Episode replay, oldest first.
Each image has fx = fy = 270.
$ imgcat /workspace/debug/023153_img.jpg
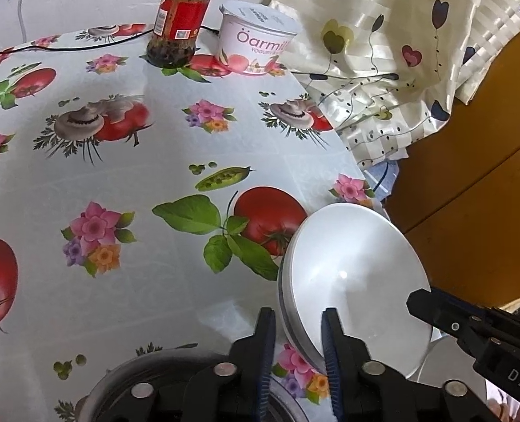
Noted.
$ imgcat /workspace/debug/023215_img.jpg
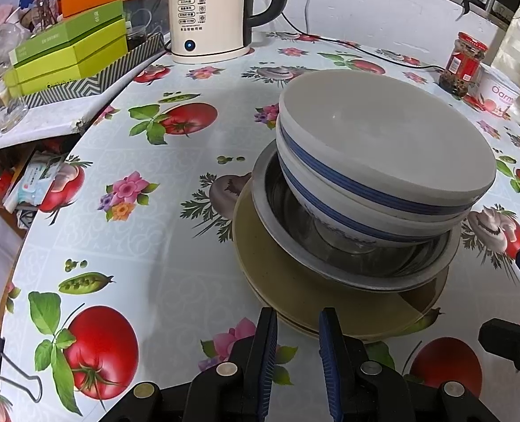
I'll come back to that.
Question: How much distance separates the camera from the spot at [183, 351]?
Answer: The spot at [183, 351] sits about 5.9 inches away.

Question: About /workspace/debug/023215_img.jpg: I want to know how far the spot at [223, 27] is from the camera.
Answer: Looks like 14.6 inches.

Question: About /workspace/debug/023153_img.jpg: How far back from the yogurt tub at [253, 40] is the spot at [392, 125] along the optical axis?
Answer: Around 6.5 inches deeper.

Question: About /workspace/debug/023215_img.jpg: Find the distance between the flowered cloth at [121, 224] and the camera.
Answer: About 8.2 inches from the camera.

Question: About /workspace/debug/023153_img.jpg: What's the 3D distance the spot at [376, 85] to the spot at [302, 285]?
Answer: Straight line: 19.7 inches.

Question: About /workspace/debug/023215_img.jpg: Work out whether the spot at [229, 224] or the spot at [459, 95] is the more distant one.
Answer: The spot at [459, 95] is the farther one.

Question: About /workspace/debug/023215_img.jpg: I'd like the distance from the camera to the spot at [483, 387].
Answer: 4.6 inches.

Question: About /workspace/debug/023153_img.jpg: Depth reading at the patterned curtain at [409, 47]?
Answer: That's 17.8 inches.

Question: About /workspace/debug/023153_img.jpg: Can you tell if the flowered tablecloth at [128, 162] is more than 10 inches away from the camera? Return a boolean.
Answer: False

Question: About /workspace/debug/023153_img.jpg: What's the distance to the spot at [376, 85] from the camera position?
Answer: The depth is 19.1 inches.

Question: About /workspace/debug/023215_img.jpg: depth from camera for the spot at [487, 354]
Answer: Looks like 5.3 inches.

